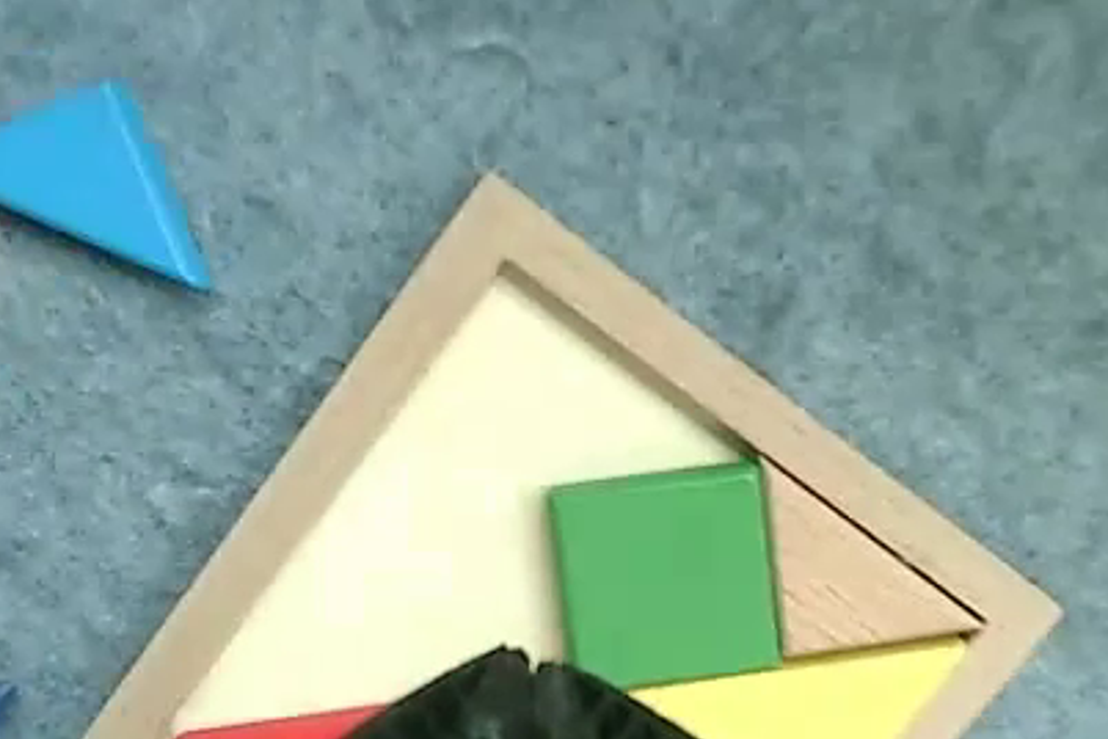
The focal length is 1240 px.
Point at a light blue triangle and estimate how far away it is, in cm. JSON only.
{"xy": [75, 177], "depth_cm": 19.3}
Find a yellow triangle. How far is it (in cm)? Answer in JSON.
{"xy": [806, 715], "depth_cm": 21.1}
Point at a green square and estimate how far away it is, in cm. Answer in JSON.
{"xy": [665, 577], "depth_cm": 20.5}
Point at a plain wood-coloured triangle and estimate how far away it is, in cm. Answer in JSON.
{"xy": [858, 577], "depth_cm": 20.7}
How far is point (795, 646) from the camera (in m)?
0.21
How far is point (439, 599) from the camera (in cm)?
21.4
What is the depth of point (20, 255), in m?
0.20
